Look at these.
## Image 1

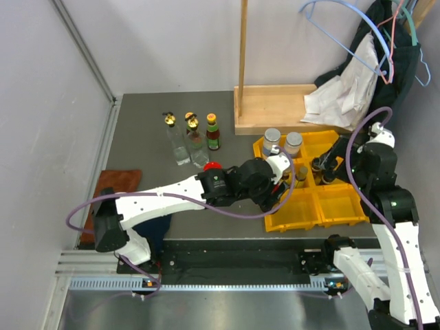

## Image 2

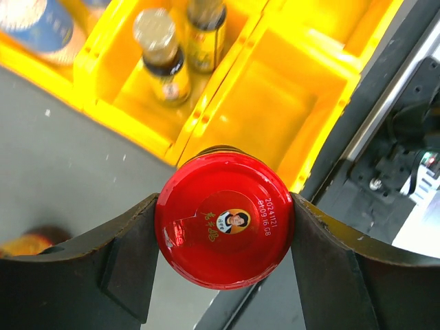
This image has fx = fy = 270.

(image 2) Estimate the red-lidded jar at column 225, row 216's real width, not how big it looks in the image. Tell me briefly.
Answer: 2.5 inches
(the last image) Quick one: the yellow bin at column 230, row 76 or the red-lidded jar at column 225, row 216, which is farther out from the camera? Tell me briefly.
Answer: The yellow bin, I'd say.
